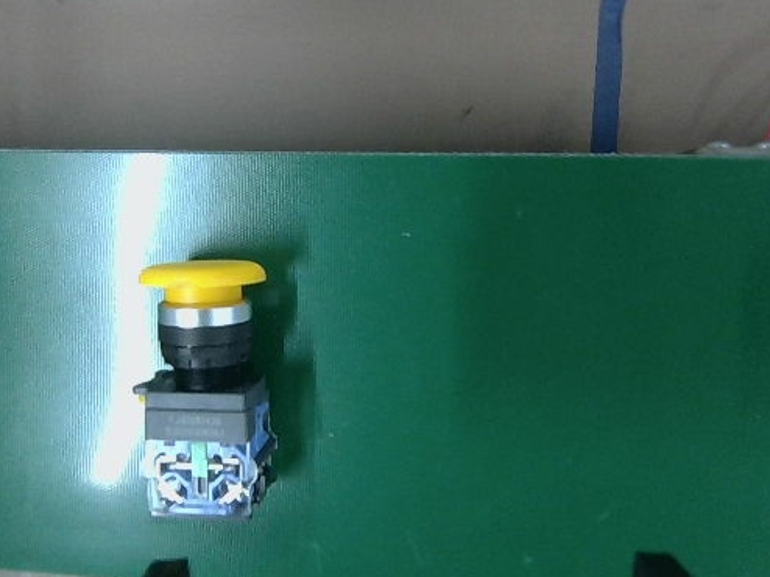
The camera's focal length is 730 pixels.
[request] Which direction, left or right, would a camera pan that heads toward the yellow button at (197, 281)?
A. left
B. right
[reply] A
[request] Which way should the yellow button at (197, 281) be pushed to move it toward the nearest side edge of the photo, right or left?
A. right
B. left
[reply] B
